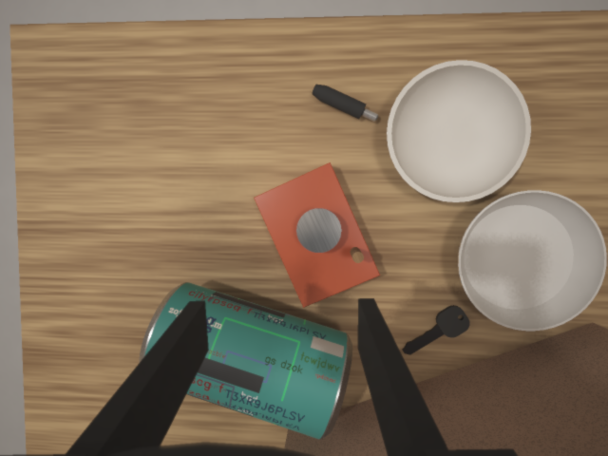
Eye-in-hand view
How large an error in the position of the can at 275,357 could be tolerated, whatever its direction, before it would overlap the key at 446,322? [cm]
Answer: ~4 centimeters
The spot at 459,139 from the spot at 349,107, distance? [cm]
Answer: ~8 centimeters
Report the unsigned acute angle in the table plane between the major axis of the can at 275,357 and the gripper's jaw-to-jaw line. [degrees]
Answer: ~18 deg
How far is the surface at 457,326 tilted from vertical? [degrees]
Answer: ~90 deg
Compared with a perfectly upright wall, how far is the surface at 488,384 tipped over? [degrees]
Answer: ~0 deg
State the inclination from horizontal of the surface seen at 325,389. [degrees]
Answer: ~19 deg
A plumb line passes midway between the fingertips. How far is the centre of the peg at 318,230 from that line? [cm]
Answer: ~3 centimeters
